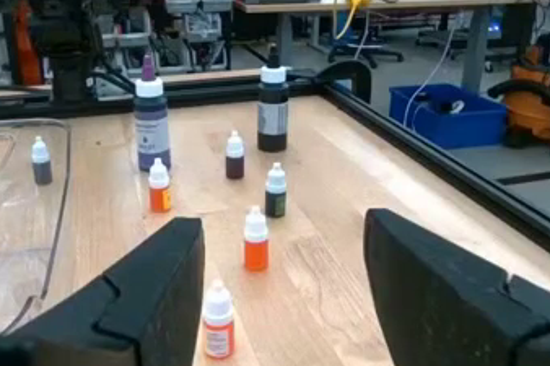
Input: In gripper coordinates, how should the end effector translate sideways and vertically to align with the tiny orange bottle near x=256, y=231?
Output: Right by 0.3 cm, down by 14.4 cm
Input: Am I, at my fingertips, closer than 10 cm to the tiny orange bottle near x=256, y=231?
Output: No
